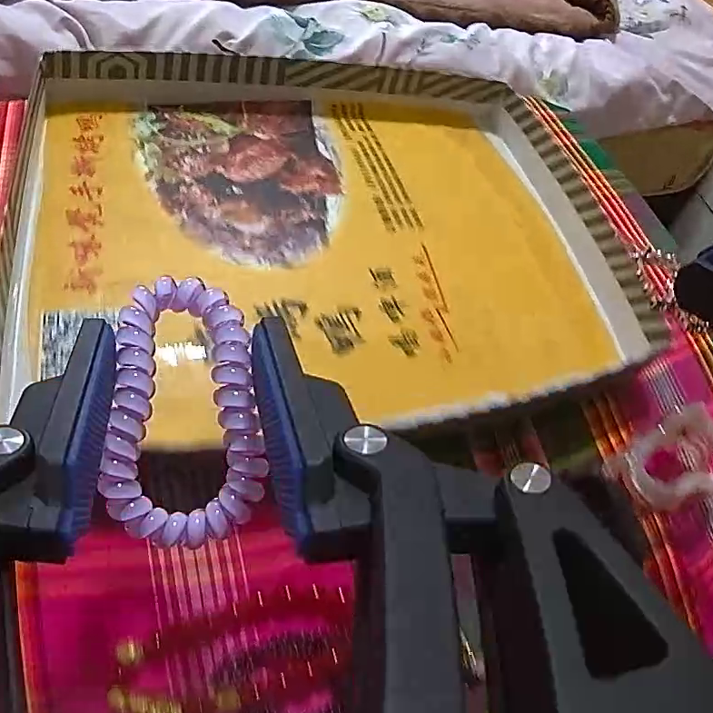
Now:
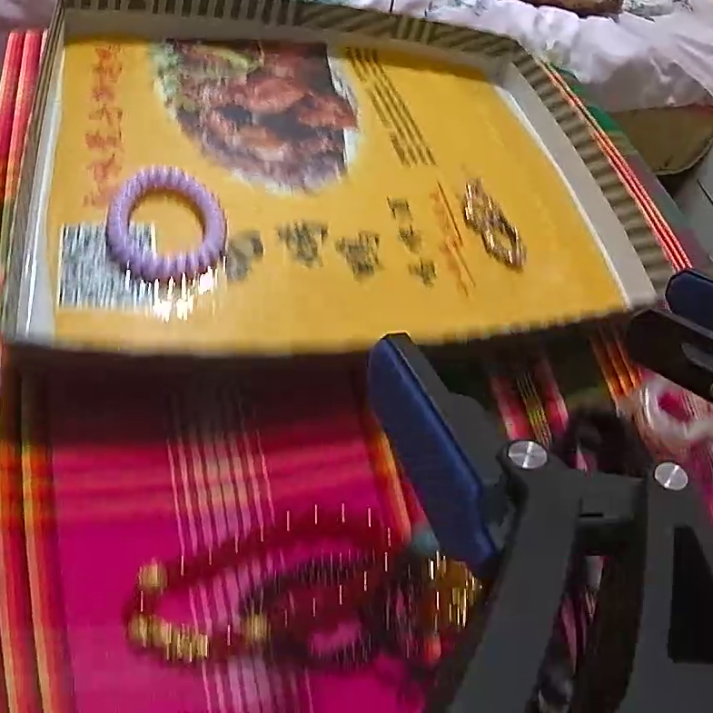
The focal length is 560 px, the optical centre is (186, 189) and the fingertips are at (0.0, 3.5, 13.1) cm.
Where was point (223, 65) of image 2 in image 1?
[206, 131]
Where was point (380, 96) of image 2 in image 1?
[365, 155]
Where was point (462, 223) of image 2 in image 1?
[448, 288]
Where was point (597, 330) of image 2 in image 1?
[587, 392]
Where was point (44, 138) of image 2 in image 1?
[24, 220]
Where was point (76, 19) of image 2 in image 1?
[57, 89]
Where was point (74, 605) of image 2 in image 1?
[58, 675]
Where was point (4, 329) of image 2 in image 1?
out of view
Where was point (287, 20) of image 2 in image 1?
[270, 80]
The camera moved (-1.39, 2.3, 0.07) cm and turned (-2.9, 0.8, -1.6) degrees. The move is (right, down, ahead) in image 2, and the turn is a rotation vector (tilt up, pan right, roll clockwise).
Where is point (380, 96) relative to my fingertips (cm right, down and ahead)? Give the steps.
Match in image 1: (365, 155)
Lens distortion: too large to triangulate
Depth by eye ~ 32.3 cm
Right of the camera ~ 11.8 cm
Down from the camera ~ -5.6 cm
From the fingertips = (right, down, depth) - fingertips = (11.8, -5.6, 32.3) - (0.0, 3.5, 13.1) = (11.8, -9.1, 19.2) cm
Between the fingers? no
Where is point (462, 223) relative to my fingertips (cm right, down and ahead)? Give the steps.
Match in image 1: (448, 288)
Lens distortion: too large to triangulate
Depth by eye ~ 26.0 cm
Right of the camera ~ 14.1 cm
Down from the camera ~ 1.8 cm
From the fingertips = (right, down, depth) - fingertips = (14.1, 1.8, 26.0) - (0.0, 3.5, 13.1) = (14.1, -1.7, 12.9) cm
Between the fingers? no
